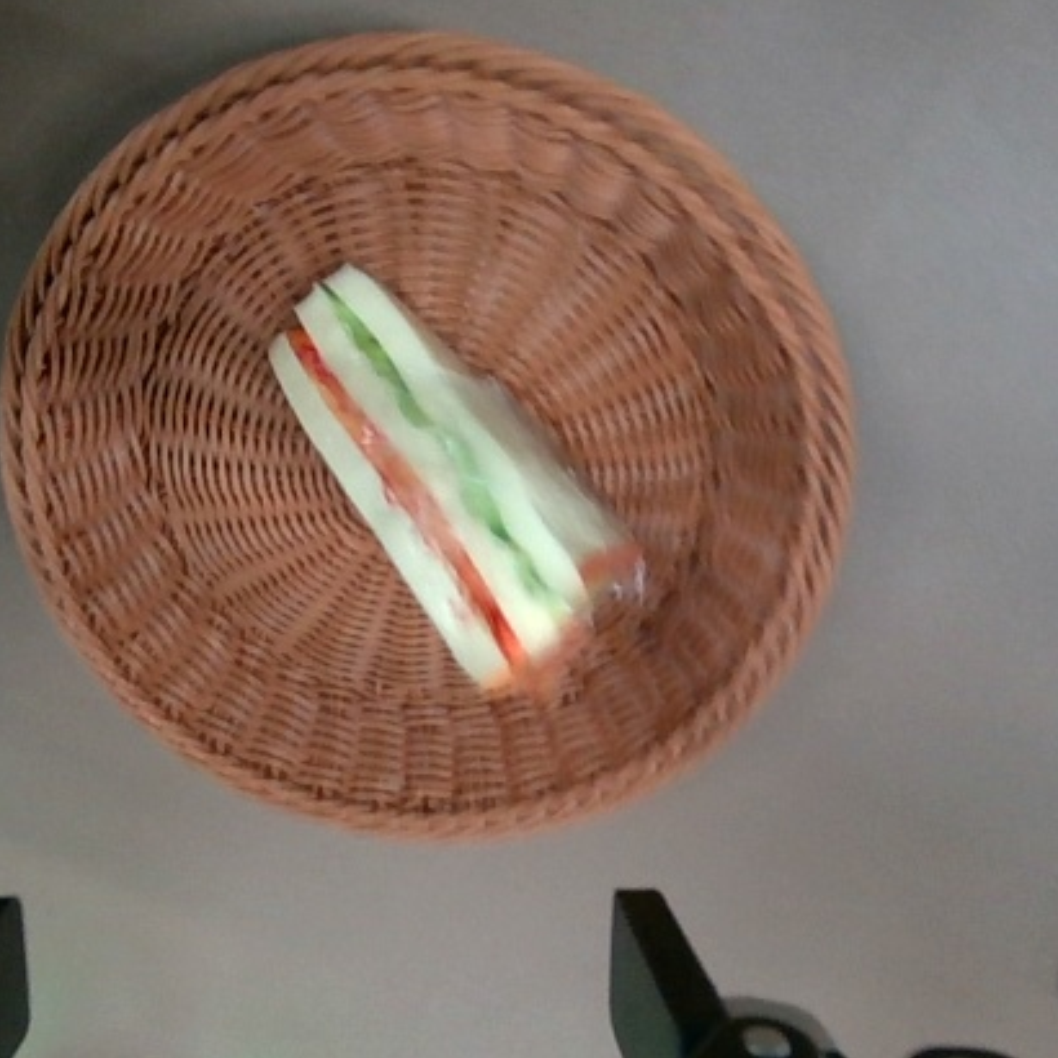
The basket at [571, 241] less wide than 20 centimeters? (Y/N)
N.

